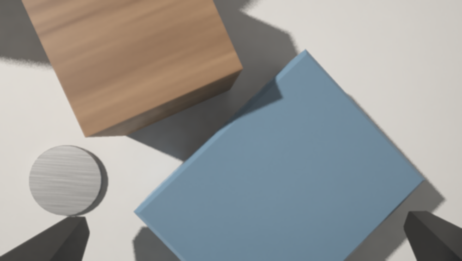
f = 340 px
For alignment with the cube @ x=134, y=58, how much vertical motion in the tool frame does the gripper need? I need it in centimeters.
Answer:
Up: 4.8 cm
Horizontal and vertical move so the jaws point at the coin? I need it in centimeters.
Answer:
Left: 5.9 cm, up: 0.2 cm
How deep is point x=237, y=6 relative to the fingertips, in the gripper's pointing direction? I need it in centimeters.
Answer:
5.2 cm
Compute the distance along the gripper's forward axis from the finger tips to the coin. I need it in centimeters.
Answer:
1.7 cm
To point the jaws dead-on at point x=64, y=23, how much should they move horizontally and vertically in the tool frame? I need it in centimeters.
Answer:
Left: 4.2 cm, up: 5.5 cm
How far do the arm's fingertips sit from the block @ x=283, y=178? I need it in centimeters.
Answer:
1.7 cm
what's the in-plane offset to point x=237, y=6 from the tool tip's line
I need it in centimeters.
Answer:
Left: 0.2 cm, up: 5.0 cm
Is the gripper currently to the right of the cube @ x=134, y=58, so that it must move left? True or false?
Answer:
True
